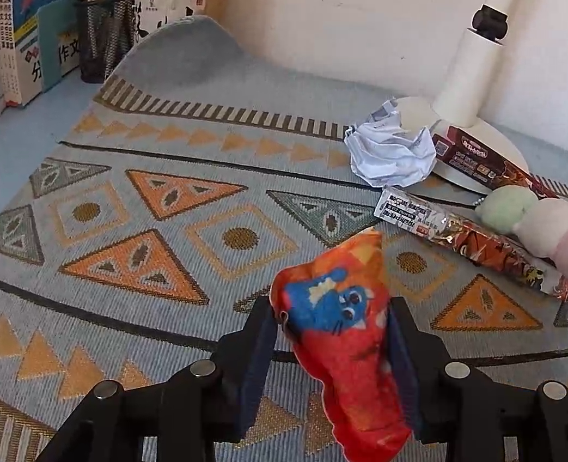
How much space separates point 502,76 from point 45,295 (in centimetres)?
49.2

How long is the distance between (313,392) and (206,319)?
5.9cm

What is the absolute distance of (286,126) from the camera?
0.913ft

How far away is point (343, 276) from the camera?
0.382 ft

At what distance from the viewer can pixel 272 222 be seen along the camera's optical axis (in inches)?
7.82

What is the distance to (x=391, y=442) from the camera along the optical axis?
0.098 metres

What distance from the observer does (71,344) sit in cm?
12.8

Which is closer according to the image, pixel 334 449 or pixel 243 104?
pixel 334 449

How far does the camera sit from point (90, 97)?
0.288 m

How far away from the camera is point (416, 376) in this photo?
7.5 cm

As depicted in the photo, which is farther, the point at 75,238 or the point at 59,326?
the point at 75,238

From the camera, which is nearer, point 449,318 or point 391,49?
point 449,318

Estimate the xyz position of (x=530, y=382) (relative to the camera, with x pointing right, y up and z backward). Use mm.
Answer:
(133, -87, -135)

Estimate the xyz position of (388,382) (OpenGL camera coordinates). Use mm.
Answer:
(34, -52, -102)

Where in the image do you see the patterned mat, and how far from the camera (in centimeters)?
(141, 292), 15.4 centimeters

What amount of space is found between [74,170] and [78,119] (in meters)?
0.074

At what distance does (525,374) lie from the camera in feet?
0.456
